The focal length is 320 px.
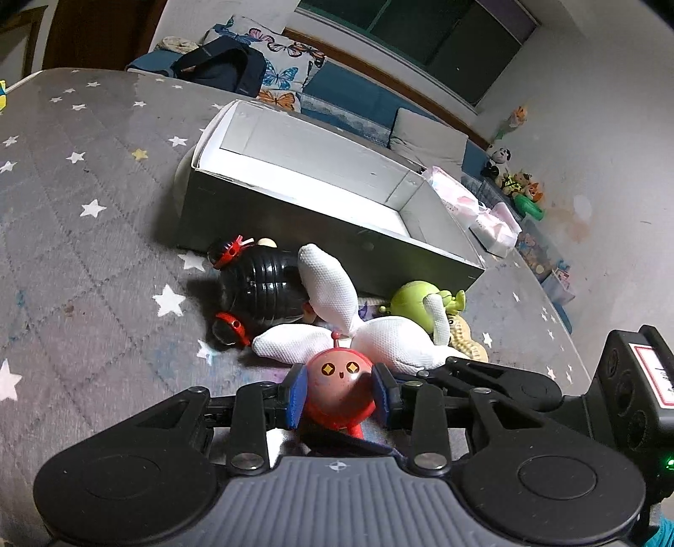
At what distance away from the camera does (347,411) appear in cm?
14.7

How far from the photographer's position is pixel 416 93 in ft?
6.925

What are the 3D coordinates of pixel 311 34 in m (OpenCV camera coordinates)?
(-0.205, -1.912, 1.684)

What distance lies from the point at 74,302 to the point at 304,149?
0.990ft

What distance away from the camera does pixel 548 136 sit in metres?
1.868

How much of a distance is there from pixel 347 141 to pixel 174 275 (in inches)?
10.42

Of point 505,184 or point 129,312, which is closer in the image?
point 129,312

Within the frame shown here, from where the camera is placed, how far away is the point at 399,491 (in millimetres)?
52

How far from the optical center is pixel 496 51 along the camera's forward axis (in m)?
2.070

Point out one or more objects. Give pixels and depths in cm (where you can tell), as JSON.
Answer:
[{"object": "grey star-patterned cloth", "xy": [84, 235], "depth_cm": 17.5}, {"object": "white plush rabbit", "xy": [379, 336], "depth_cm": 20.9}, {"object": "black-haired doll", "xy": [261, 290], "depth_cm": 17.7}, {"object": "green frog toy", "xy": [418, 298]}, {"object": "open white-lined box", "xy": [319, 180], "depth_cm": 38.7}, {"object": "dark backpack", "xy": [219, 70], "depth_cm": 95.1}]

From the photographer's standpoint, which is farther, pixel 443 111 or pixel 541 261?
pixel 443 111

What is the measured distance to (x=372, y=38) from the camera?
6.315 feet

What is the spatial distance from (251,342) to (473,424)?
0.143 meters

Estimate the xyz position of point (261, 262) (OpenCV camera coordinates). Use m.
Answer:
(-0.046, -0.019, 0.179)

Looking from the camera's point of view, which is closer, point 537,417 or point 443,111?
point 537,417

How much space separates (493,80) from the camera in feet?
7.644

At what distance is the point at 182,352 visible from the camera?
172 mm

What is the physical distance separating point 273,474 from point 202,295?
0.172 meters
